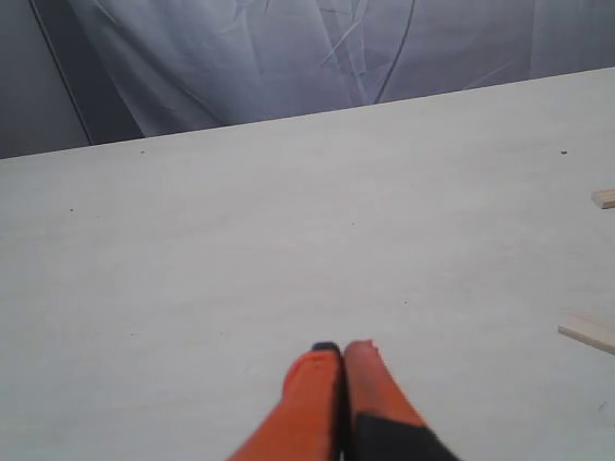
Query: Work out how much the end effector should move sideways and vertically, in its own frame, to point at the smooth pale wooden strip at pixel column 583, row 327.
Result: Go 15.3 centimeters right and 10.1 centimeters down.
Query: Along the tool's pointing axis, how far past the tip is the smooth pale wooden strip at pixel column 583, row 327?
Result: 19.8 centimeters along the approach axis.
